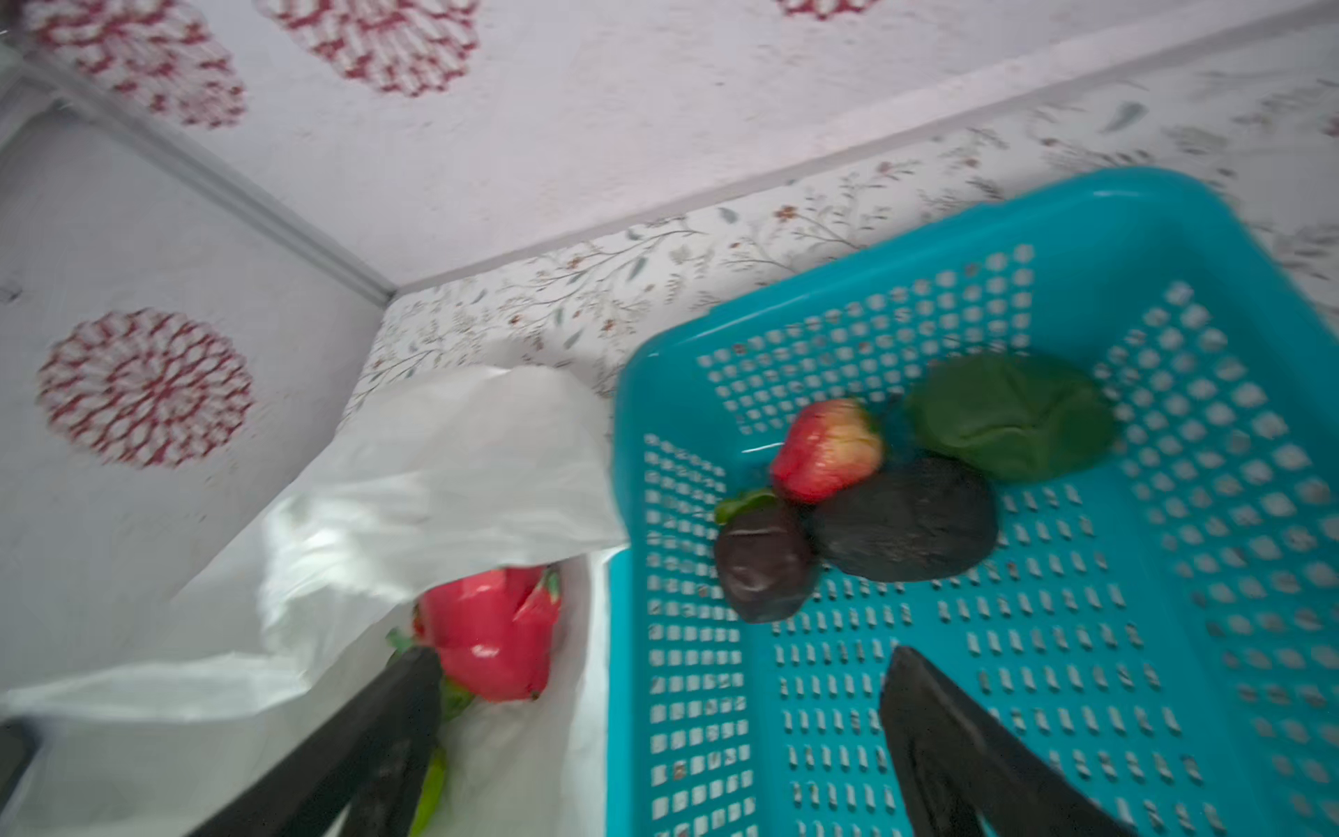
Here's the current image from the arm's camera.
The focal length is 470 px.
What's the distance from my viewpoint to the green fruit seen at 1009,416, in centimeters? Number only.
21.5
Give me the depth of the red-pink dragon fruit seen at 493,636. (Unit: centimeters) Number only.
29.0
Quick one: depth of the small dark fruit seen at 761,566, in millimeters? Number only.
244
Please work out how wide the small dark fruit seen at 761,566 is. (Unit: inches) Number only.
2.1
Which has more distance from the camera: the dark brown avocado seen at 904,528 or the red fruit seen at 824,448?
red fruit
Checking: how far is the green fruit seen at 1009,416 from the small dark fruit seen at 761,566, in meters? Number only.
0.134
